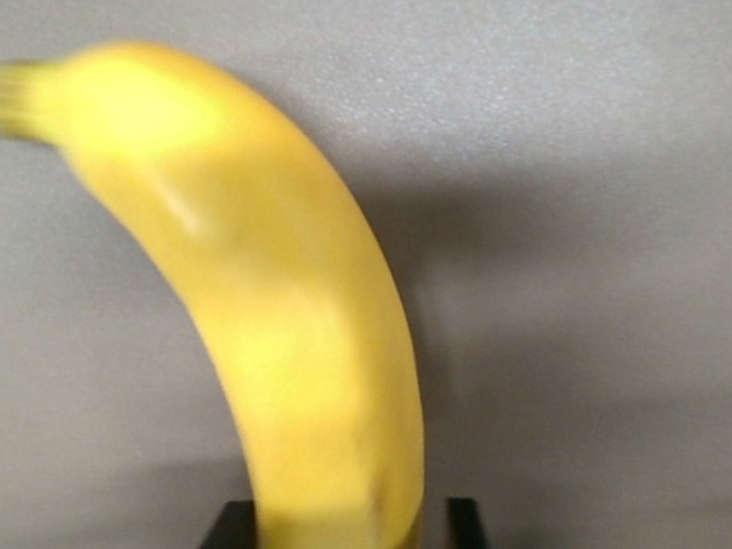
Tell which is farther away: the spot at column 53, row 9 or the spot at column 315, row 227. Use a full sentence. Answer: When the spot at column 53, row 9 and the spot at column 315, row 227 are compared by camera distance, the farther is the spot at column 53, row 9.
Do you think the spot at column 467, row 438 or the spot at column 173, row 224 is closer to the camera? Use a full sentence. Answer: Weighing the spot at column 467, row 438 against the spot at column 173, row 224 for camera distance, the nearer is the spot at column 173, row 224.
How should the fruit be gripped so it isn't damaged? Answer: Close the jaws gently around its middle, using only enough force to keep it from slipping.
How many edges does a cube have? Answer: A cube has 12 edges.
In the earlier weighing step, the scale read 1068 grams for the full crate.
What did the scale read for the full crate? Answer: The scale read 1068 grams.
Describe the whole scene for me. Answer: A curved yellow banana lies on a plain grey surface, with its stem pointing to the left. Soft shadows fall to its right, and two dark gripper tips show at the bottom edge on either side of it.
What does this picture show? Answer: It shows a close-up of a yellow banana on a grey surface, with dark gripper tips at the bottom edge.
